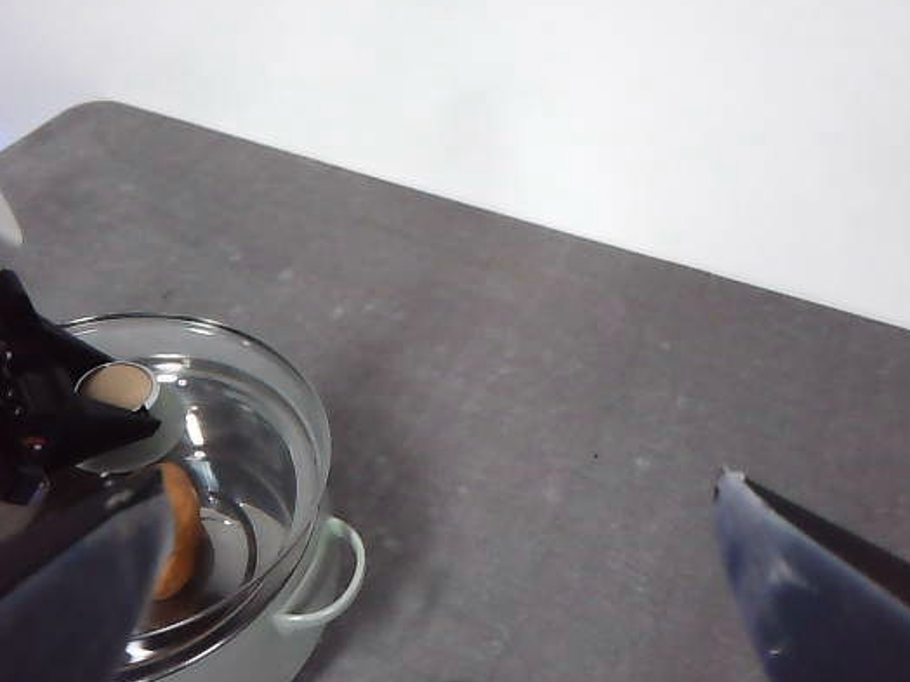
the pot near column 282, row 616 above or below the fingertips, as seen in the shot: below
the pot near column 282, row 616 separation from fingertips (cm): 35.6
